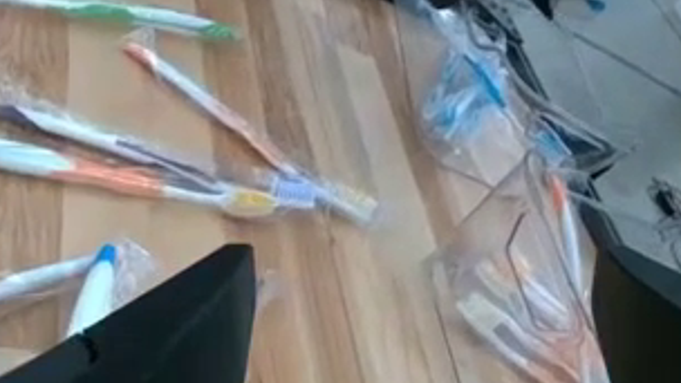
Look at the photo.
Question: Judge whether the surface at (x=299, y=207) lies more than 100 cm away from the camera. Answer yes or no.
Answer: No

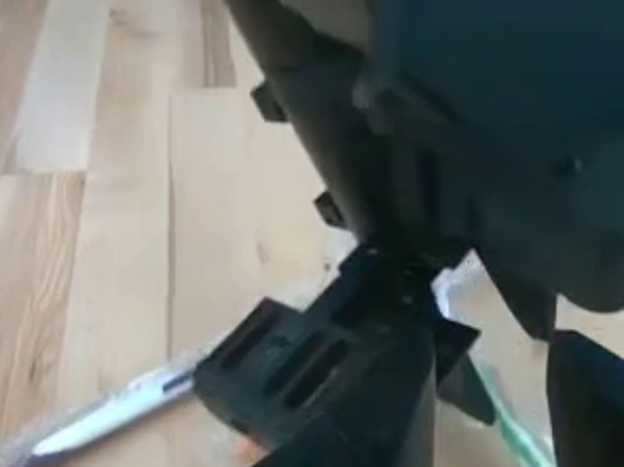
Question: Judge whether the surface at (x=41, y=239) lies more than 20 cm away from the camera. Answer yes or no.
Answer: Yes

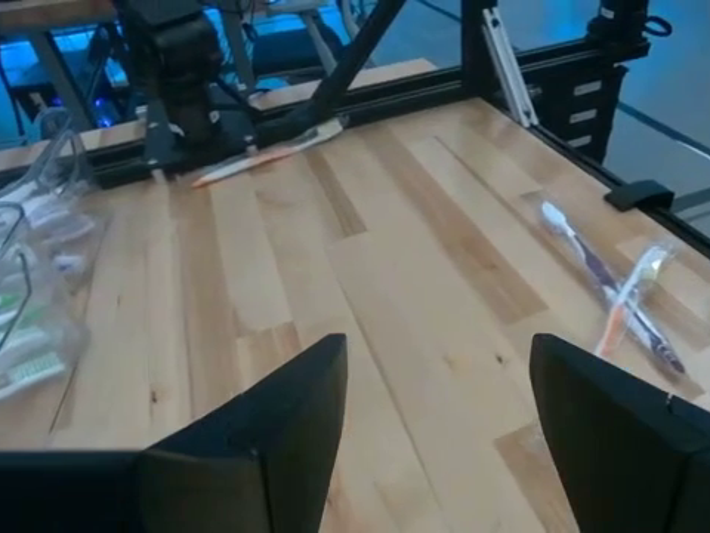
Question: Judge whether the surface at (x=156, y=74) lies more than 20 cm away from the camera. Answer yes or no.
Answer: Yes

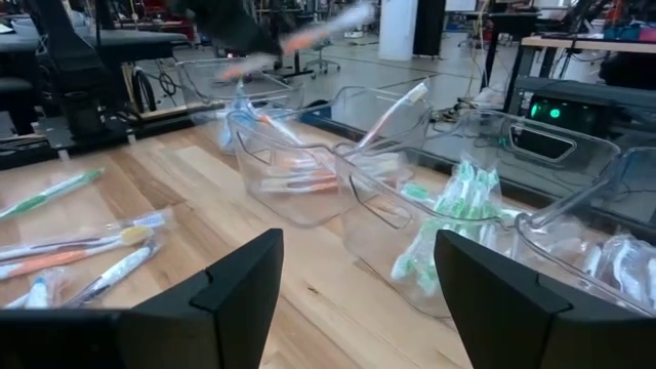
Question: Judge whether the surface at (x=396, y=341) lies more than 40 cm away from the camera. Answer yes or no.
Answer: No

